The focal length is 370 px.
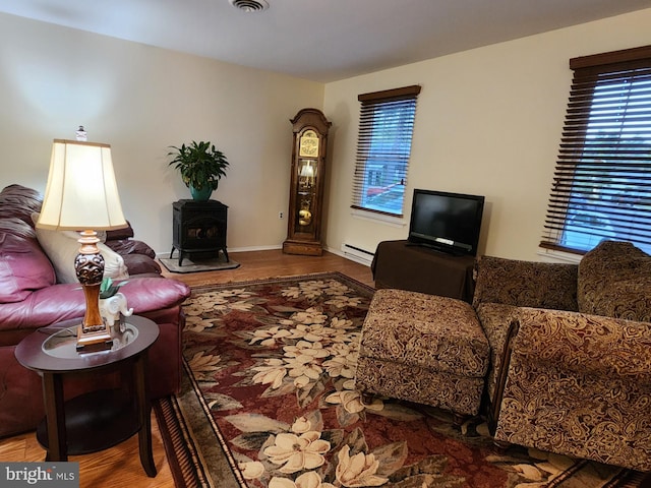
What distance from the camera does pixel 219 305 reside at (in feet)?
10.3

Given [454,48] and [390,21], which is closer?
[390,21]

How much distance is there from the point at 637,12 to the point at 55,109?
16.2 feet

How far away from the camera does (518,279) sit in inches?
91.0

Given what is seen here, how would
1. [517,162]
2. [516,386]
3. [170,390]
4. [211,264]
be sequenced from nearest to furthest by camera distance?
[516,386] → [170,390] → [517,162] → [211,264]

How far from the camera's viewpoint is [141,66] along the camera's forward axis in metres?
4.03

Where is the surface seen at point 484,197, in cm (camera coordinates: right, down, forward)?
(141, -41, 327)

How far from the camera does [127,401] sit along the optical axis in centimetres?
156

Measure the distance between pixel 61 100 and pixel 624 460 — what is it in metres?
5.01

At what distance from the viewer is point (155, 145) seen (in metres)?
4.27

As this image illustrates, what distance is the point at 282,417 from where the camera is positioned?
5.94 feet

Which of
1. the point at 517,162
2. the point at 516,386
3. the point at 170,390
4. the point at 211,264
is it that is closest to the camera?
the point at 516,386

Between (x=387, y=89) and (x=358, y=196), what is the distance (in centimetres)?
135

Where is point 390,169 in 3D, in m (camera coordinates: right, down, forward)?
(0.77, -0.89, 4.42)

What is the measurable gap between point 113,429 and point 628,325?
1.97 meters

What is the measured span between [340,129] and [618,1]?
128 inches

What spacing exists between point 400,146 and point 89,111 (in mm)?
3363

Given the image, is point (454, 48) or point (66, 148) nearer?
point (66, 148)

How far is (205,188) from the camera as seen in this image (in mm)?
4285

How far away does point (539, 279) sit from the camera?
2283 millimetres

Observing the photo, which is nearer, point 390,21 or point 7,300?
point 7,300

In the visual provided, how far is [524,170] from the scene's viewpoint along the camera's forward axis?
3088 millimetres

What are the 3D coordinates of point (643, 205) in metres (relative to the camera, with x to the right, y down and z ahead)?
(2.12, -0.25, 2.46)
